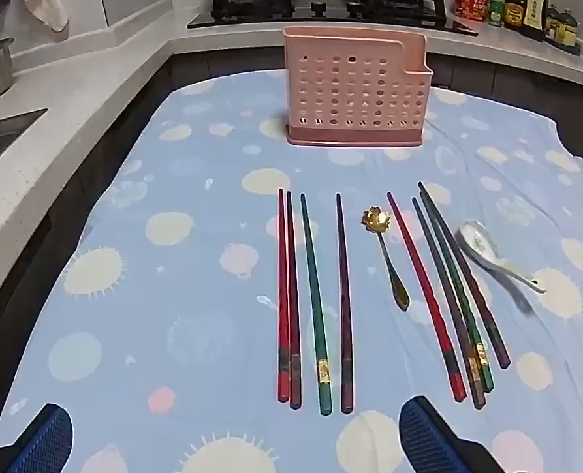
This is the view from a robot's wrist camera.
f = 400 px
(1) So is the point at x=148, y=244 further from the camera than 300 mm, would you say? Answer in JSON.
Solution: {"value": true}
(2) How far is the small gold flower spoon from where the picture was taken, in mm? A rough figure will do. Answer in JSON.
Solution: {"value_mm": 357}
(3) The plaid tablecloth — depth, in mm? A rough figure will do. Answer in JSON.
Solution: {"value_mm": null}
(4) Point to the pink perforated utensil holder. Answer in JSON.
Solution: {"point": [354, 87]}
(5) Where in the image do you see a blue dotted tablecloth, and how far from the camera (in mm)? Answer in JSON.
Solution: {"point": [179, 267], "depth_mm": 345}
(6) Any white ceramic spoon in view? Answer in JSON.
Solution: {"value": true}
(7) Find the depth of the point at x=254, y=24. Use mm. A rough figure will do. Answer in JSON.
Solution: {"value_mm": 880}
